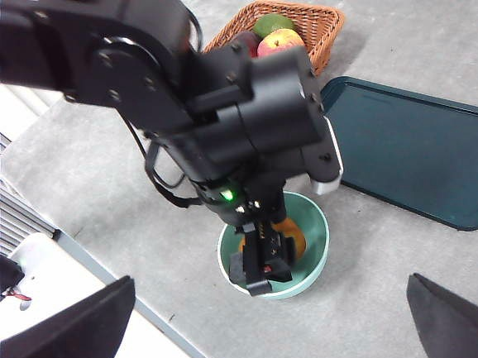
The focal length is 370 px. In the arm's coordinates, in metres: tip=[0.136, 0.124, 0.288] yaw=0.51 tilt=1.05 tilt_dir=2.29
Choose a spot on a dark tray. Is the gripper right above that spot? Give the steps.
Dark tray: pixel (422, 150)
Going straight down, the gripper lands: below the picture
Gap right in the picture ≈ 0.102 m
Gap up in the picture ≈ 0.267 m
Picture right, in the arm's axes = (cos(yaw), sin(yaw)) = (cos(0.51), sin(0.51)) = (0.873, 0.488)
Picture up, in the arm's axes = (-sin(yaw), cos(yaw)) = (-0.488, 0.873)
Move = gap right × picture right + gap up × picture up = 0.102 × (0.873, 0.488) + 0.267 × (-0.488, 0.873) = (-0.041, 0.283) m
Target = tip + move = (0.136, 0.124) + (-0.041, 0.283) = (0.095, 0.407) m
Length of the move = √((-0.041)² + 0.283²) = 0.286 m
Lined up (within 0.02 m)? 0.286 ≥ 0.02, so no
